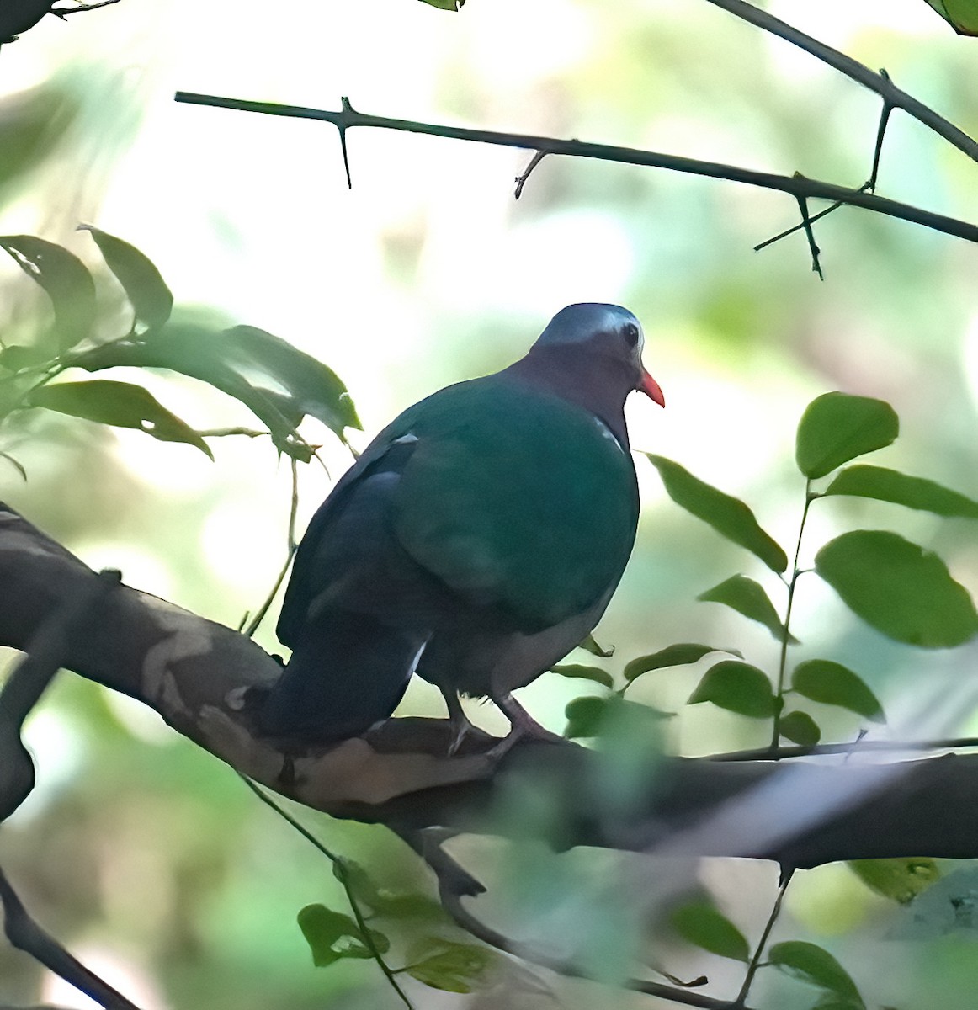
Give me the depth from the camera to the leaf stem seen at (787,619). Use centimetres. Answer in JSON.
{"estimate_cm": 62.8}

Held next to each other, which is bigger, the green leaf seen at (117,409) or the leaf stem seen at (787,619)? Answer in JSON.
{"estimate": "leaf stem"}

